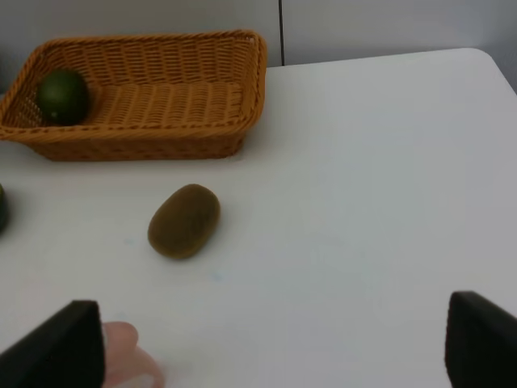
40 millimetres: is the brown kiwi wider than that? Yes.
